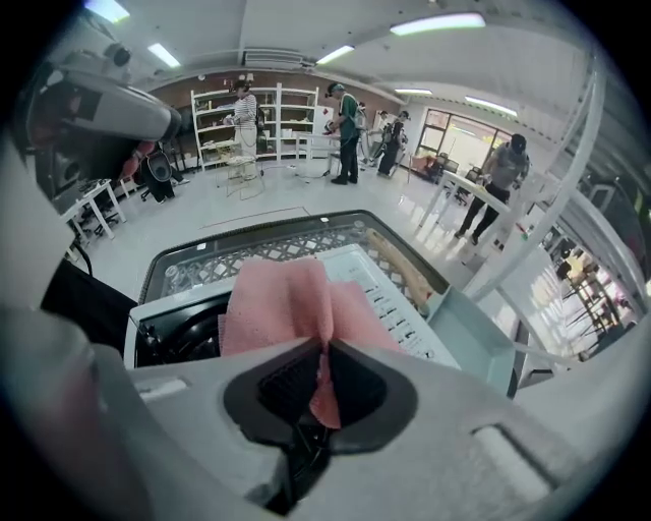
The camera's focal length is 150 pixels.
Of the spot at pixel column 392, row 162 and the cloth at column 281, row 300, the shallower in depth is the cloth at column 281, row 300.
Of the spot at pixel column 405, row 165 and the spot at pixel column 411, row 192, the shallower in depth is the spot at pixel column 411, row 192.
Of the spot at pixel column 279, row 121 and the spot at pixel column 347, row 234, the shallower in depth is the spot at pixel column 347, row 234.
